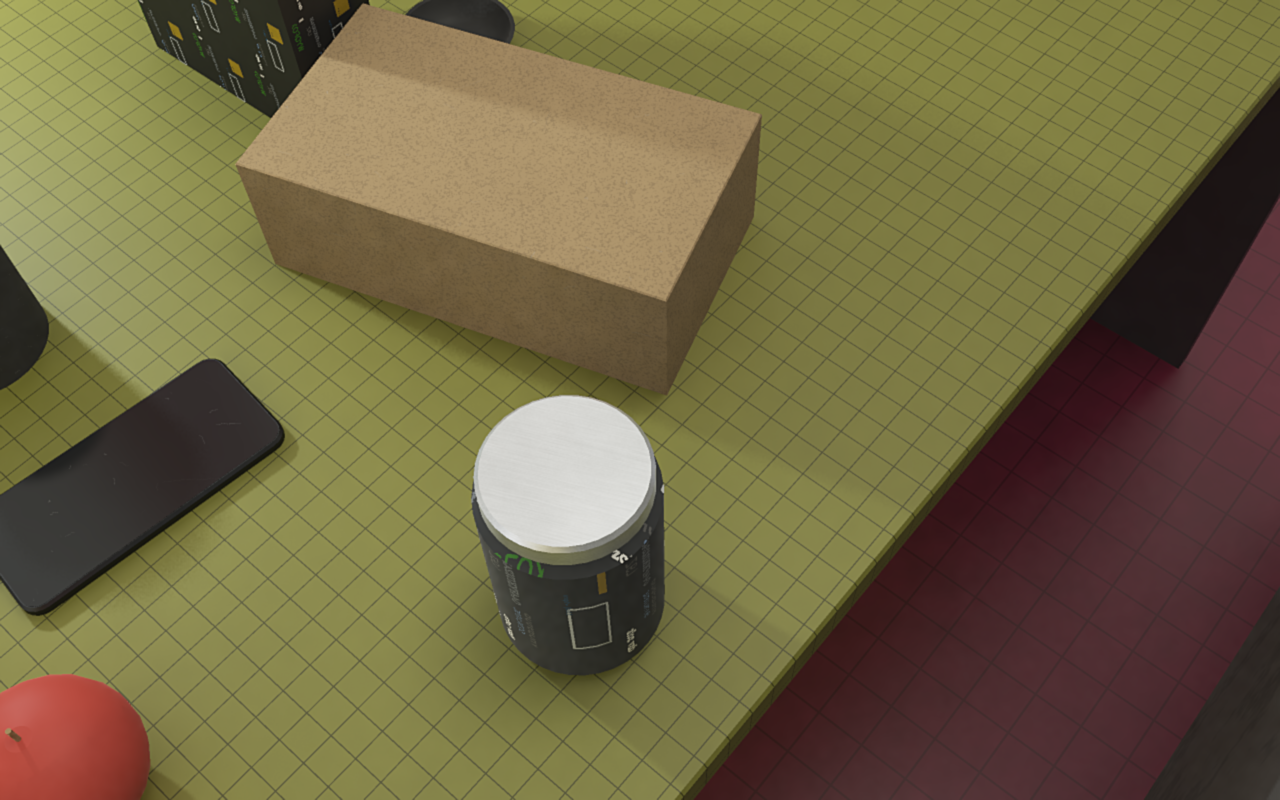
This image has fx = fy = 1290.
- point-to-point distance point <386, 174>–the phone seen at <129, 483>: 21.6 cm
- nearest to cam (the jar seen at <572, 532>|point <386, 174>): the jar seen at <572, 532>
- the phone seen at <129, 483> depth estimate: 69.1 cm
